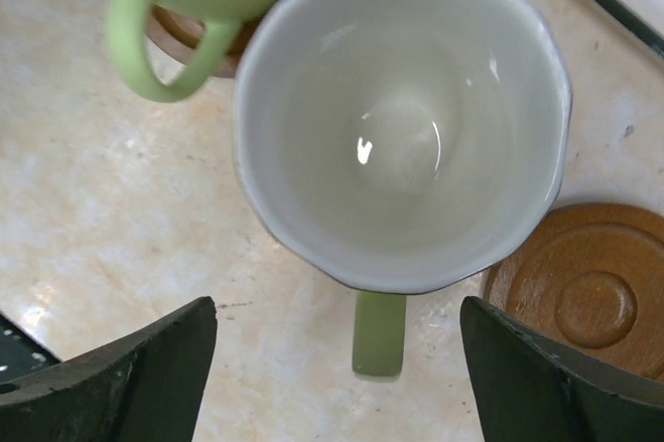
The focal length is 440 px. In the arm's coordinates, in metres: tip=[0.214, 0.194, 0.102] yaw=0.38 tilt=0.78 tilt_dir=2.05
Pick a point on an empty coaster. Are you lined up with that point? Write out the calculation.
Empty coaster: pixel (600, 292)
Going straight down, the gripper lands at: (357, 267)
Gap right in the image ≈ 0.124 m
Gap up in the image ≈ -0.010 m
Image right, in the arm's axes = (cos(yaw), sin(yaw)) = (cos(0.38), sin(0.38)) = (0.929, 0.371)
Image up, in the arm's axes = (-sin(yaw), cos(yaw)) = (-0.371, 0.929)
Move = gap right * image right + gap up * image up = 0.124 * (0.929, 0.371) + (-0.010) * (-0.371, 0.929) = (0.119, 0.037) m
New position = tip + move = (0.214, 0.194) + (0.119, 0.037) = (0.333, 0.231) m
Distance to move = sqrt(0.119^2 + 0.037^2) = 0.125 m
Lined up (within 0.02 m)? 0.125 >= 0.02, so no
